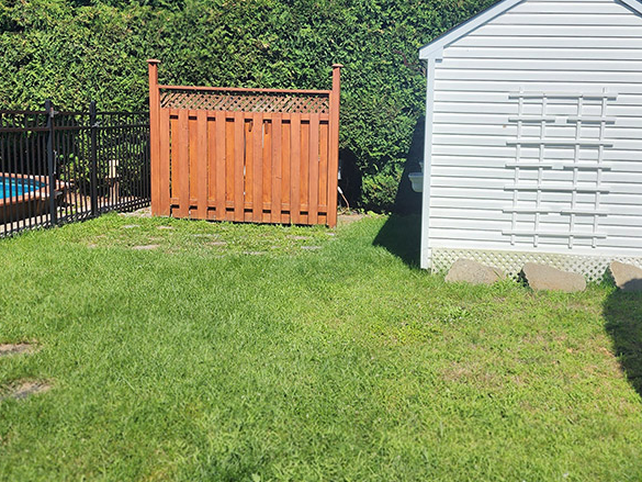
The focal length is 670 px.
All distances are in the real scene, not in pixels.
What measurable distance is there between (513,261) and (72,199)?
7.22 metres

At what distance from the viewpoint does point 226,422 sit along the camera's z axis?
3.80 meters

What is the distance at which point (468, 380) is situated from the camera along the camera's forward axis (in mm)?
4434

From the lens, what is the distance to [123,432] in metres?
3.72

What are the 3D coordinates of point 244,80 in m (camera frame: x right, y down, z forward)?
(-1.31, -2.78, 11.61)

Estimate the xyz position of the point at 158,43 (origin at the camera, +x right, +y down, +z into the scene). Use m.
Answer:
(-2.79, -3.44, 11.77)

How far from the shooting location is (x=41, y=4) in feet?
40.6

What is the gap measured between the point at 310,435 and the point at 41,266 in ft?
15.2

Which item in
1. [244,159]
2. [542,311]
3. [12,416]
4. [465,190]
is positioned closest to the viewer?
[12,416]

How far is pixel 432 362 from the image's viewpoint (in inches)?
186

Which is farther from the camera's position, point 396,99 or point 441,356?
point 396,99

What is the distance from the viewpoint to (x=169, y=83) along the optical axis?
38.7 ft

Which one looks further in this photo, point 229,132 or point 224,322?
point 229,132

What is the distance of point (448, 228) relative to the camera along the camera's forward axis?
7410 millimetres

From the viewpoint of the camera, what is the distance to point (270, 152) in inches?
413

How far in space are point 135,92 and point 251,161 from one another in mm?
3000

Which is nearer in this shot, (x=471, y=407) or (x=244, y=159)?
(x=471, y=407)

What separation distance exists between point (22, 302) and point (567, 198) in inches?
213

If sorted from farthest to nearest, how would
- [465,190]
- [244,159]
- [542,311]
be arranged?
[244,159]
[465,190]
[542,311]

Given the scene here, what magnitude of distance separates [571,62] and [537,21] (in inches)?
22.3

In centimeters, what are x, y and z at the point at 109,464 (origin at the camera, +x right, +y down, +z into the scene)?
(-101, 107, 341)

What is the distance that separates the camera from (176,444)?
11.8 ft

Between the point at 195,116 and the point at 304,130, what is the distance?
5.73ft
